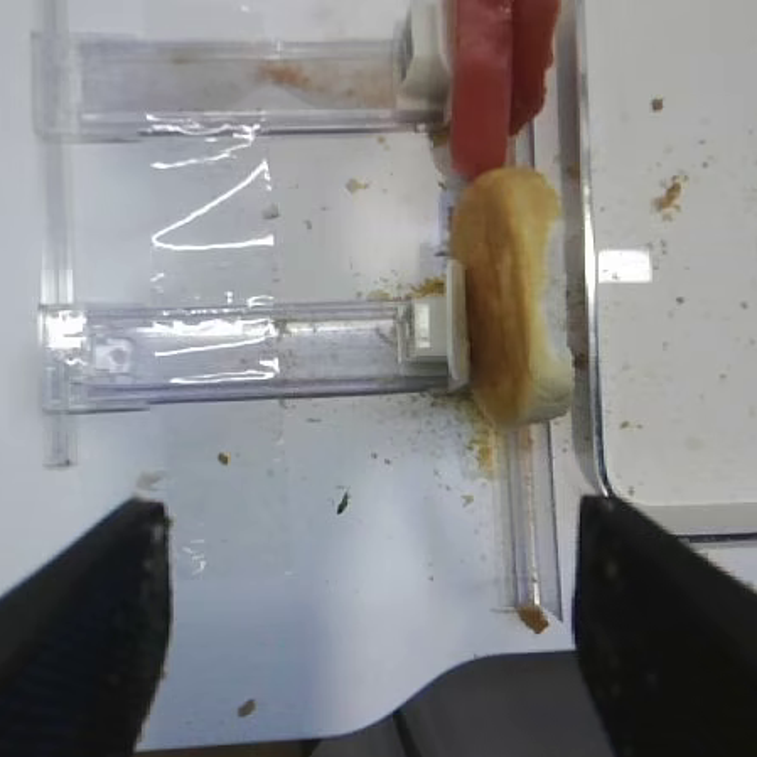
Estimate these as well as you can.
### How far are the gripper fingertips from the tomato slice at (484, 32)? Answer in inches.
around 7 in

